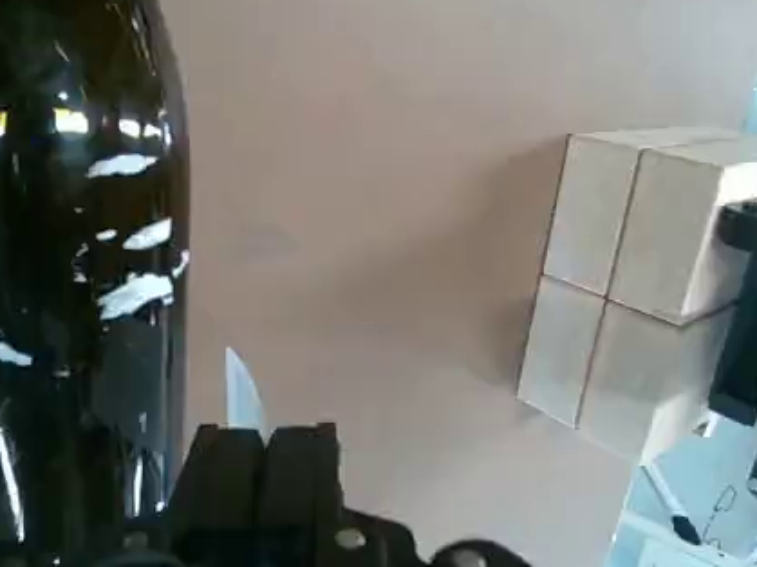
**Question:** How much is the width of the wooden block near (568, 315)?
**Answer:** It's about 1.7 in across.

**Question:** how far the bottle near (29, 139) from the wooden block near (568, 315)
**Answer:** About 15.7 in apart.

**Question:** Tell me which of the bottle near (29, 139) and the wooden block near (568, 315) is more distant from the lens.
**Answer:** The wooden block.

